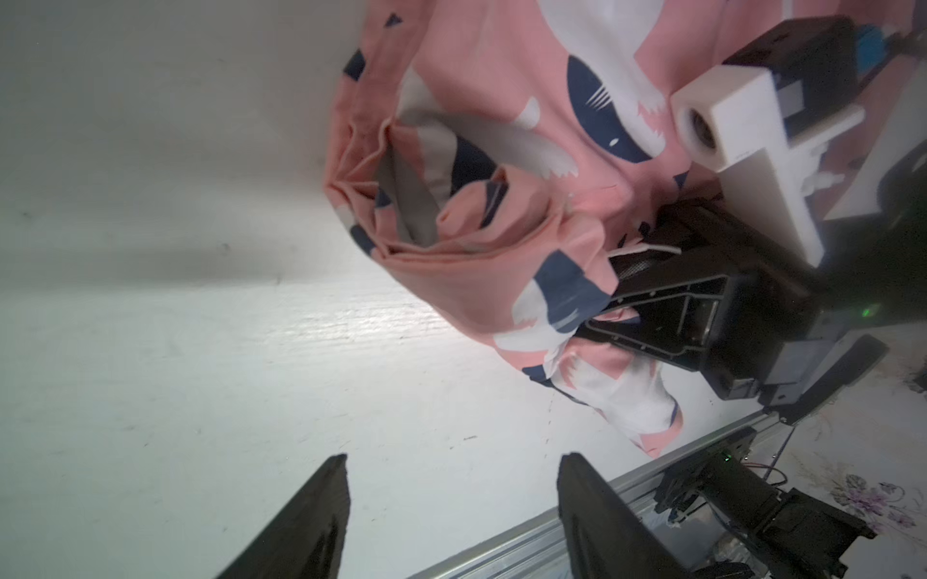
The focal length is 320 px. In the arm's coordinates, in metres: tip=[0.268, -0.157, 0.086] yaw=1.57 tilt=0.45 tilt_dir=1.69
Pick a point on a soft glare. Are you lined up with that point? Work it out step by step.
Soft glare: pixel (351, 321)
Where the gripper would land: (391, 334)
Gap right in the image ≈ -0.018 m
Gap up in the image ≈ 0.011 m
Image right, in the arm's axes = (cos(yaw), sin(yaw)) = (cos(1.57), sin(1.57)) = (0.001, 1.000)
Image up, in the arm's axes = (-sin(yaw), cos(yaw)) = (-1.000, 0.001)
Move = gap right × image right + gap up × image up = -0.018 × (0.001, 1.000) + 0.011 × (-1.000, 0.001) = (-0.011, -0.018) m
Target = tip + move = (0.268, -0.157) + (-0.011, -0.018) = (0.257, -0.175) m
Length of the move = √((-0.011)² + (-0.018)²) = 0.021 m
Lined up (within 0.02 m)? 0.021 ≥ 0.02, so no
